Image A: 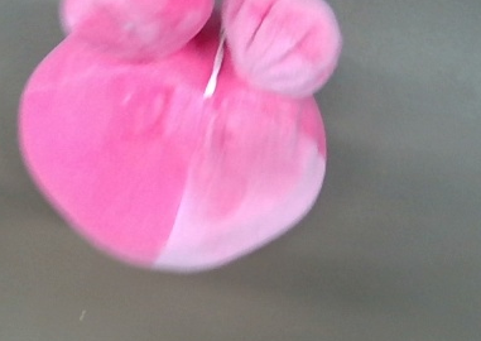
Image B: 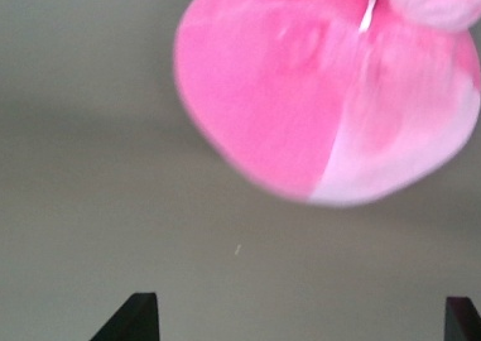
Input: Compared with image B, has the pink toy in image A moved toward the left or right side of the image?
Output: left
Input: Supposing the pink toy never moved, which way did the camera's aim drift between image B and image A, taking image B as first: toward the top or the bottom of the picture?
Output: the top
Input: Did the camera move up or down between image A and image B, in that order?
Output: down
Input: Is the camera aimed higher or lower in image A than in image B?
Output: higher
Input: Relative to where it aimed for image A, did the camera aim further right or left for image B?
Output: left
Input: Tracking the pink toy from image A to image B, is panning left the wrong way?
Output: yes
